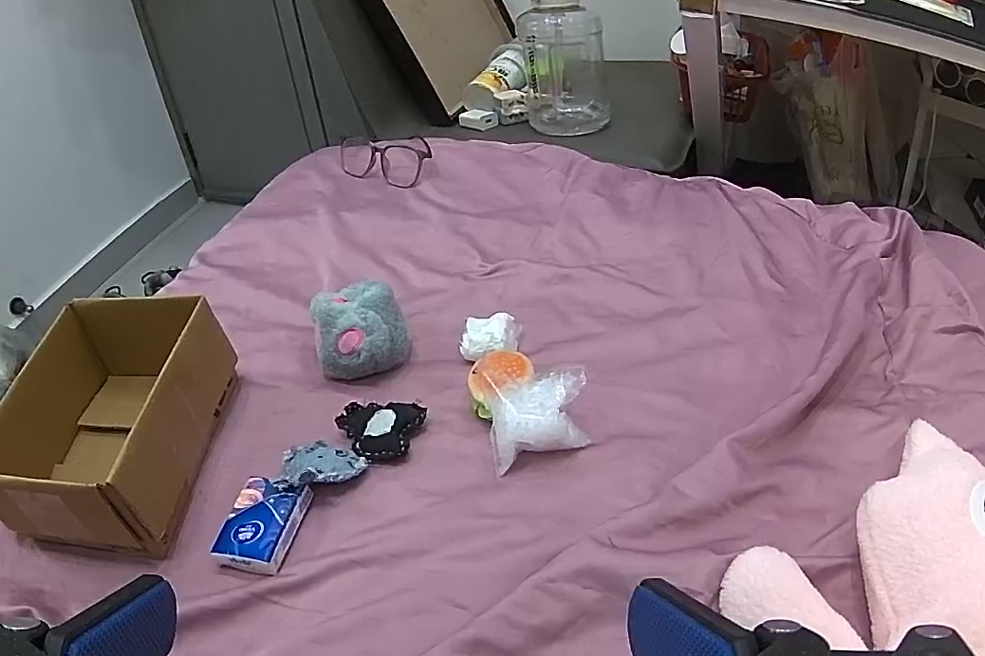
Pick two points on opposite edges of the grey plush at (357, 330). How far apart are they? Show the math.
True size ≈ 7.3 cm
Endpoints: (317, 342), (403, 318)
Apparent size = √((403 − 317)² + (342 − 318)²) = 89 px
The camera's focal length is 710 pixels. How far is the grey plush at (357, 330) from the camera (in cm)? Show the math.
Depth = focal length × true size ÷ apparent size = 710 × 7.3 ÷ 89 = 58.2 cm
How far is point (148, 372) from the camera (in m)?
0.64
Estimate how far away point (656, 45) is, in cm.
106.9
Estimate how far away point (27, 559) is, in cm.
52.8
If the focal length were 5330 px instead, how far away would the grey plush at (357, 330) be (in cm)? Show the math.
Depth = focal length × true size ÷ apparent size = 5330 × 7.3 ÷ 89 = 437.2 cm
